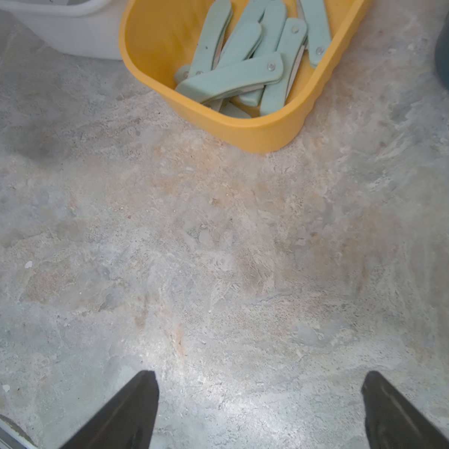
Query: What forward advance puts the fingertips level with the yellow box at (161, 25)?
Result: 0.219 metres
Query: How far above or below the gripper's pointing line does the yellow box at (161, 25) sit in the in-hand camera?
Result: up: 0.145 metres
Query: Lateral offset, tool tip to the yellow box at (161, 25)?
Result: left: 0.089 metres
